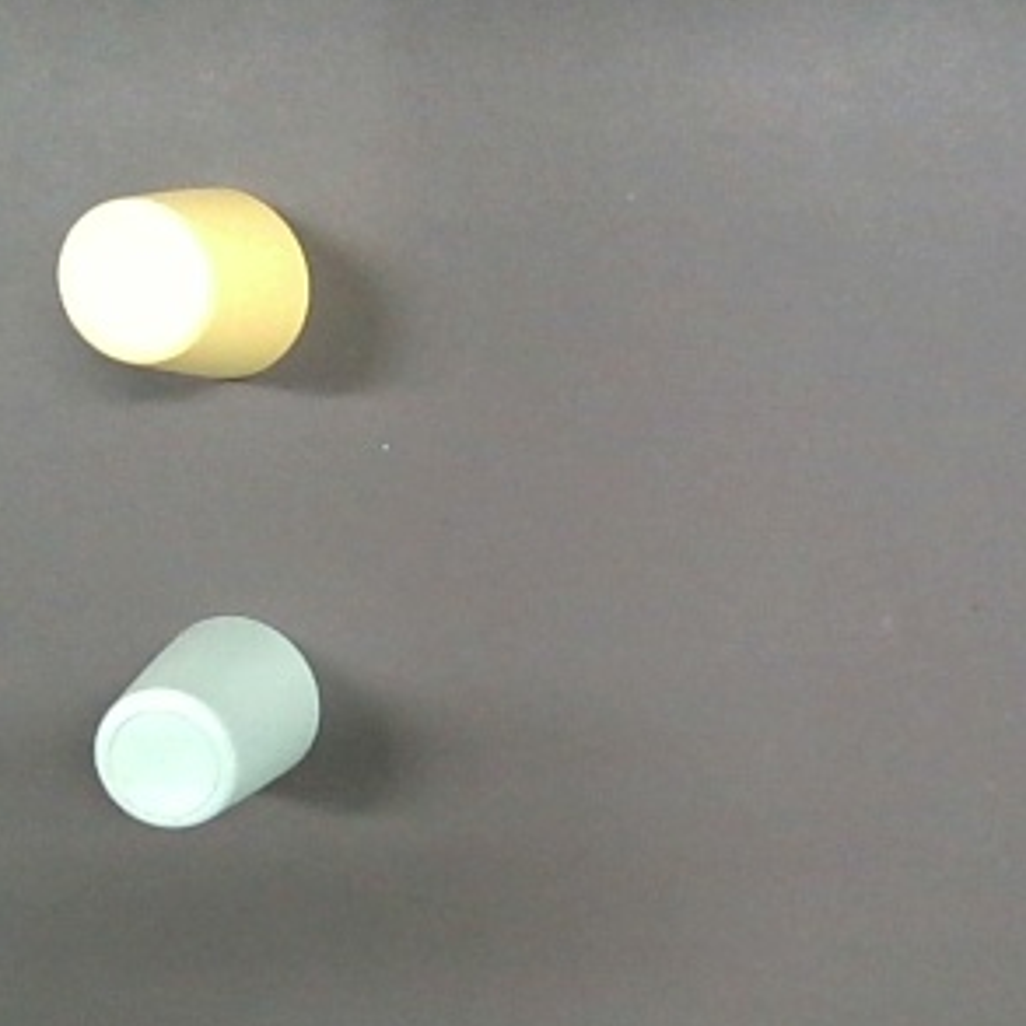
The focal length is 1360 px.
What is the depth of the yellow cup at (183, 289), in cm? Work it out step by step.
Real size ≈ 6.4 cm
Endpoints: (183, 190), (183, 372)
Apparent size = 372 - 190 = 182 px
Depth = focal length × real size / apparent size = 1360 × 6.4 / 182 = 47.8 cm
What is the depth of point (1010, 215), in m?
0.53
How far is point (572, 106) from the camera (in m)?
0.53
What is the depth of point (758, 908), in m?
0.61
